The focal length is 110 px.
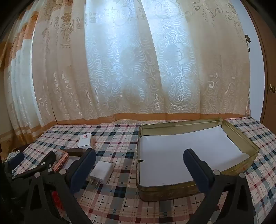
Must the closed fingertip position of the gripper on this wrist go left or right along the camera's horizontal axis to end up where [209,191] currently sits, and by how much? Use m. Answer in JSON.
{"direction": "right", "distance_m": 0.046}

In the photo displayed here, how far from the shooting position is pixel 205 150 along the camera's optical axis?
230 millimetres

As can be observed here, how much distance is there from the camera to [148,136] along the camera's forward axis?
307 mm

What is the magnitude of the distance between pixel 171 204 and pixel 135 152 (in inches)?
6.50

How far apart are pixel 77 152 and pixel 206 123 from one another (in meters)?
0.404

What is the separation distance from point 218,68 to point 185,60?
0.489ft

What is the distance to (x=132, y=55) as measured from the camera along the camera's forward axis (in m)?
0.333

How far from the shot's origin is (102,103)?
415 millimetres

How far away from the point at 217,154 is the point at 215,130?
0.371 feet

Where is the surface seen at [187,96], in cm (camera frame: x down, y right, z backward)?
(-8.4, 18.1, -36.8)

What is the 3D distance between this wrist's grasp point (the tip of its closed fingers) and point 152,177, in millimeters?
99

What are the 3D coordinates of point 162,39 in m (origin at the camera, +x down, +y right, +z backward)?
(-0.278, 0.084, -0.288)

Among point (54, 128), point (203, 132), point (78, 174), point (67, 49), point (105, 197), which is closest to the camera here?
point (78, 174)

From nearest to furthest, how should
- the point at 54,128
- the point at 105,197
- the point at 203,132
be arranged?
the point at 105,197, the point at 203,132, the point at 54,128

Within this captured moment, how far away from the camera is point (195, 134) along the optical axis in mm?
296

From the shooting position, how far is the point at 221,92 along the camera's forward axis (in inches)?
13.06

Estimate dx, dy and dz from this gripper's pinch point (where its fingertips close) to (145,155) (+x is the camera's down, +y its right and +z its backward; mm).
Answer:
(53, 15, -114)

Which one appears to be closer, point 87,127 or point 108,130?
point 108,130

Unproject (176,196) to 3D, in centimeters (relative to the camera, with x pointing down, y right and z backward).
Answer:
(12.8, 6.0, -13.2)

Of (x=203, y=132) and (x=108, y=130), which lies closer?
(x=203, y=132)

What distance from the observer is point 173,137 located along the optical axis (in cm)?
30.2

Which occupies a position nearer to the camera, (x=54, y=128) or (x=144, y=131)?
(x=144, y=131)

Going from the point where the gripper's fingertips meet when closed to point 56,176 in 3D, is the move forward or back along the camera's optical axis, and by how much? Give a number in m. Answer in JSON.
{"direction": "back", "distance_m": 0.078}

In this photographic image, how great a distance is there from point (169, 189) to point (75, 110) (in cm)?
50.7

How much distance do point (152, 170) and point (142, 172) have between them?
0.022 meters

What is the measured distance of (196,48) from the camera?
0.925 ft

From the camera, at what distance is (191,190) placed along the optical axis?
12.5cm
